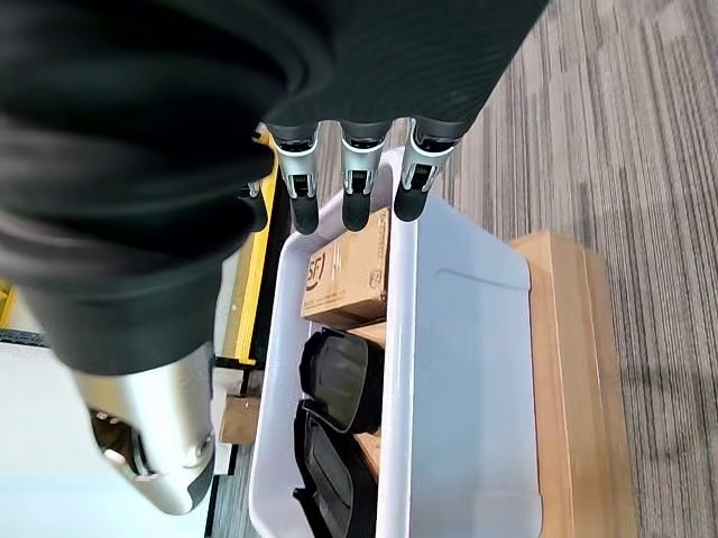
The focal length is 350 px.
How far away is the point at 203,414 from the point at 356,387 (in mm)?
408

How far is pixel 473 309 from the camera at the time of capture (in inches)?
16.88

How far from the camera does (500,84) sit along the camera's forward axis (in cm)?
80.7

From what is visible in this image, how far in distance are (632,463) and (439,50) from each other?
658mm

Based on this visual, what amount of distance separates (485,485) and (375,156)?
0.41 meters

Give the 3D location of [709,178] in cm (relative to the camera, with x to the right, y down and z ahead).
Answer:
(51.1, -14.9, 48.5)

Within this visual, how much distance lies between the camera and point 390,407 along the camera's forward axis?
1.052 feet

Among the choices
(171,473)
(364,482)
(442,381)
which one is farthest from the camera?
(364,482)

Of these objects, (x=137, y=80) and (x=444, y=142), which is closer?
(x=137, y=80)

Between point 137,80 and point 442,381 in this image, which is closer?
point 137,80

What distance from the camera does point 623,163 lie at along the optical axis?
1.901ft

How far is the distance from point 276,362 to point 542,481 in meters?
0.43

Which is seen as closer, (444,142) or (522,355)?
(444,142)

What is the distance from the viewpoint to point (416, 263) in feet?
1.13

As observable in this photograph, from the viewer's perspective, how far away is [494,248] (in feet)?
1.54

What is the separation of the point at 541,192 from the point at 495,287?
350 mm

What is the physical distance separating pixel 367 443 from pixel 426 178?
402 mm

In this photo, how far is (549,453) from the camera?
456 mm

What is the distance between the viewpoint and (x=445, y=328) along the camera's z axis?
1.292 ft

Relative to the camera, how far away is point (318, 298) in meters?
0.58

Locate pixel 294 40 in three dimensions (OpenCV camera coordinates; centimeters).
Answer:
(-0.7, -3.7, 5.4)

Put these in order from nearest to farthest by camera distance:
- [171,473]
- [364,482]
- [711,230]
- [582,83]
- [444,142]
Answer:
[171,473] → [444,142] → [364,482] → [711,230] → [582,83]

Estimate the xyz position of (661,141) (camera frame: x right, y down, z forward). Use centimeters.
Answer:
(49.0, -22.2, 54.0)
